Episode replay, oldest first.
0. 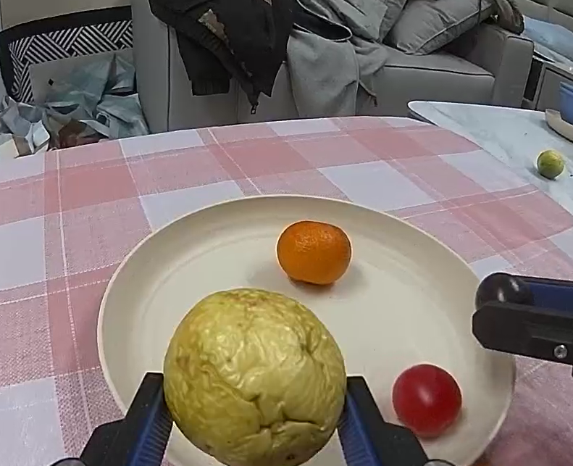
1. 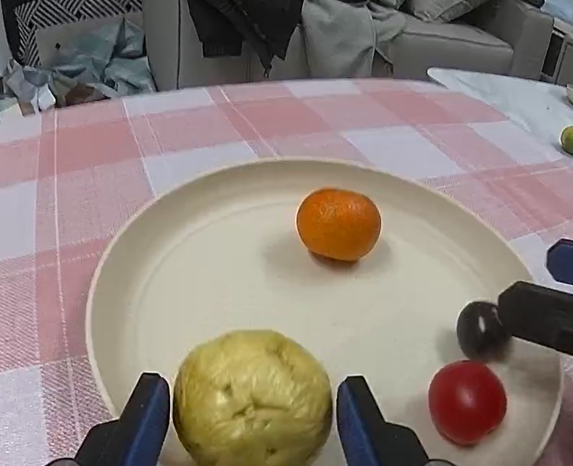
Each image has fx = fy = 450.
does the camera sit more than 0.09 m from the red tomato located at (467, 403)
yes
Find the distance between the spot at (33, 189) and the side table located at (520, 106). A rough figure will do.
Looks like 0.84 m.
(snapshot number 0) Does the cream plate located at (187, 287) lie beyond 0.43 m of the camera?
no
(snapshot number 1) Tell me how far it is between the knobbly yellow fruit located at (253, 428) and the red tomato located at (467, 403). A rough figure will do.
About 0.08 m, straight-line.
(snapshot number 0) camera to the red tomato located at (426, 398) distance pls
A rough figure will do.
Roughly 0.16 m.
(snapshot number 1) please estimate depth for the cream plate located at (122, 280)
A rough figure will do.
I'd estimate 0.17 m.
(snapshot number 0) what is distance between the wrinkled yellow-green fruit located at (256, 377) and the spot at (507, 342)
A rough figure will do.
roughly 0.11 m
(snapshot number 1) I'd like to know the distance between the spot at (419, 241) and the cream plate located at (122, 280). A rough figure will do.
Close to 0.15 m.
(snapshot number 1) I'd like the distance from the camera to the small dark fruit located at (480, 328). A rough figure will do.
0.17 m.
